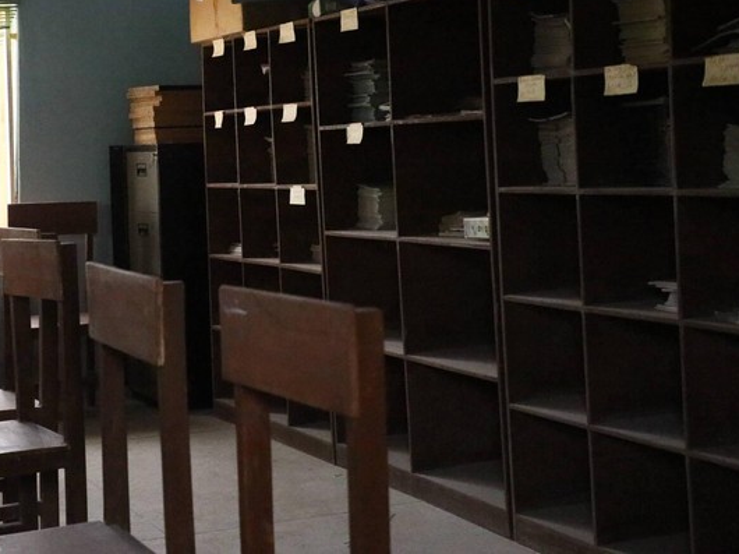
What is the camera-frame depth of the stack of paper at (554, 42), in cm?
375.8
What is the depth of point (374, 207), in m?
4.64
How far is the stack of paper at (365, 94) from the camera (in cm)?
469.5
